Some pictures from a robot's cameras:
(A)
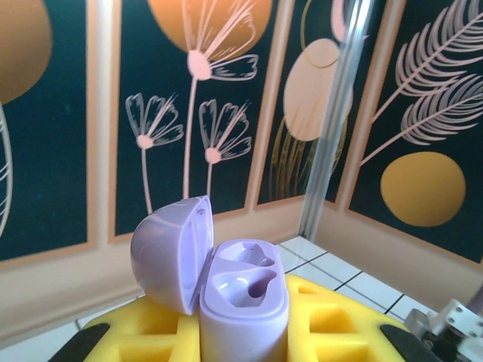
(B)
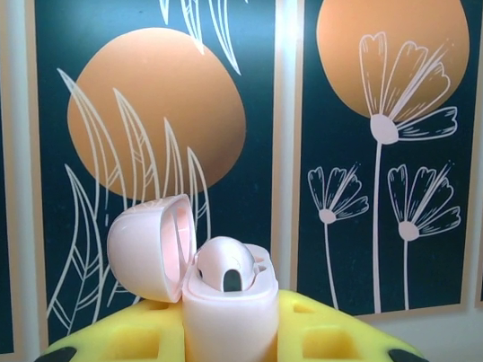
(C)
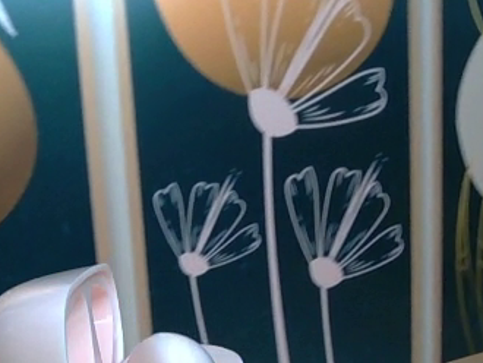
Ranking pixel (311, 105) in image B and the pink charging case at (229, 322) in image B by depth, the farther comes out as pixel (311, 105) in image B.
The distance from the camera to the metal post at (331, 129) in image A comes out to 82.2 centimeters.
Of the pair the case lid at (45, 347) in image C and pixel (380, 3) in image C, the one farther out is pixel (380, 3) in image C.
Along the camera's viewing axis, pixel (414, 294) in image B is 60.0 centimeters out.
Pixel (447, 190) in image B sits 59.6 centimeters from the camera.
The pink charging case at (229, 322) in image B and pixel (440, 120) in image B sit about 61.9 centimeters from each other.
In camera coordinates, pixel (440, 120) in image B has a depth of 57.9 centimeters.
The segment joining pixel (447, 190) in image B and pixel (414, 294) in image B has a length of 18.1 centimeters.
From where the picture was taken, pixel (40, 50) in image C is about 45.6 centimeters away.
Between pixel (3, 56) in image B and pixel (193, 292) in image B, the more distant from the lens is pixel (3, 56) in image B.
